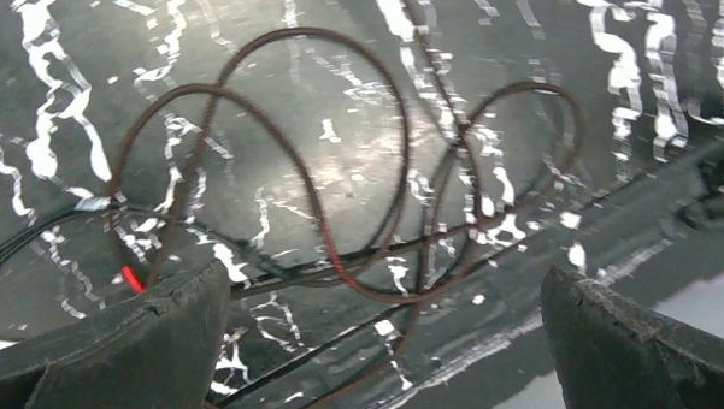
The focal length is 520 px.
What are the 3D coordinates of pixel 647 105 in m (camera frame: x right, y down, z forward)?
(0.221, -0.077, 0.390)

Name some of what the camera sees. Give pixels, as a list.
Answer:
- thin black cable [372,156]

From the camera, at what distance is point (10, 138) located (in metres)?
0.289

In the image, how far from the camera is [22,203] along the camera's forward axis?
0.975 feet

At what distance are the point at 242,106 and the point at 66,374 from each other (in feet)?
0.831

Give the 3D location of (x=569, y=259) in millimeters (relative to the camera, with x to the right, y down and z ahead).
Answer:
(165, 44, 405)

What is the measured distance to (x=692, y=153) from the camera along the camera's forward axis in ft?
1.349

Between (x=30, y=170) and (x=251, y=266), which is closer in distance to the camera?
(x=30, y=170)

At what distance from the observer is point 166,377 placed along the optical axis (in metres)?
0.110

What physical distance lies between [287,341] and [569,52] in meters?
0.282

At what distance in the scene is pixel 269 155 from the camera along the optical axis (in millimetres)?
326

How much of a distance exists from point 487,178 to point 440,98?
0.068 m

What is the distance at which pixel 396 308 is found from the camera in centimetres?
37.5

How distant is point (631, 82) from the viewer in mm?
382

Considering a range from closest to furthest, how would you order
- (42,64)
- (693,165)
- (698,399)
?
(698,399) < (42,64) < (693,165)

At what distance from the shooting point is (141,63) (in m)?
0.296

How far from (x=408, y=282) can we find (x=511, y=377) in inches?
5.04

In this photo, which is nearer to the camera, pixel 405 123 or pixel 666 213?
pixel 405 123
